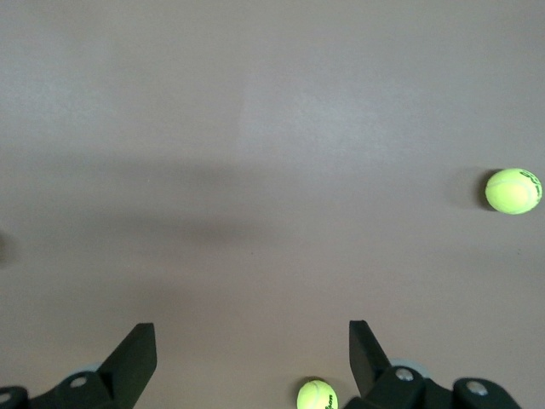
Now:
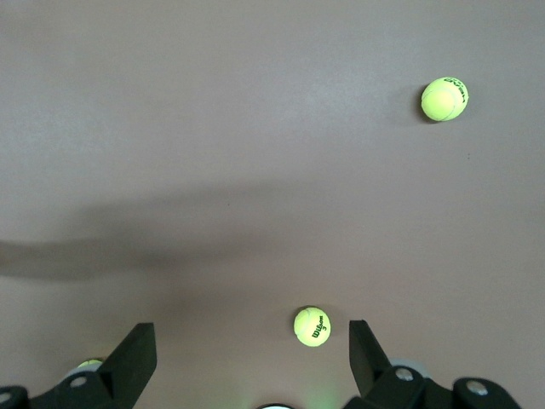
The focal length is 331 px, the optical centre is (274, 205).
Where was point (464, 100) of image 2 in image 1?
[538, 199]
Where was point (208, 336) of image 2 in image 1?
[195, 391]
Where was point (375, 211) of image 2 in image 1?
[410, 290]
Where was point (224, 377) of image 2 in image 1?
out of view
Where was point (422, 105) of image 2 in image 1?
[487, 191]
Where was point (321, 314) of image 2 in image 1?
[331, 393]
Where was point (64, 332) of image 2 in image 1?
[23, 361]
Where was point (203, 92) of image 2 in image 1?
[252, 125]
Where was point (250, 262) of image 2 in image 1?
[262, 320]
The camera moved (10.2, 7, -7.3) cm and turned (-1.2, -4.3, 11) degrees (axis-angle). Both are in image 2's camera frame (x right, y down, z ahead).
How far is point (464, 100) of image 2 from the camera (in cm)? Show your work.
Match in image 1: (538, 199)
Lens distortion: small
Corrected for the turn = (538, 199) rotated by (1.2, 4.3, -11) degrees = (575, 135)
Parallax in x = 575 - 464 = 111 px
Pixels from centre = 575 - 274 = 301 px
Depth = (focal length * move right - pixels from centre * move ahead) / parallax = (331 * 10.2 - 301 * (-7.3)) / 111 = (3376.2 - (-2197.3)) / 111 = 5573.5 / 111 = 50.2 cm
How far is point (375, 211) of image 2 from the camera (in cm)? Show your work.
Match in image 1: (410, 290)
Lens distortion: small
Corrected for the turn = (410, 290) rotated by (1.2, 4.3, -11) degrees = (453, 255)
Parallax in x = 453 - 375 = 78 px
Pixels from centre = 453 - 274 = 179 px
Depth = (focal length * move right - pixels from centre * move ahead) / parallax = (331 * 10.2 - 179 * (-7.3)) / 78 = (3376.2 - (-1306.7)) / 78 = 4682.9 / 78 = 60.0 cm
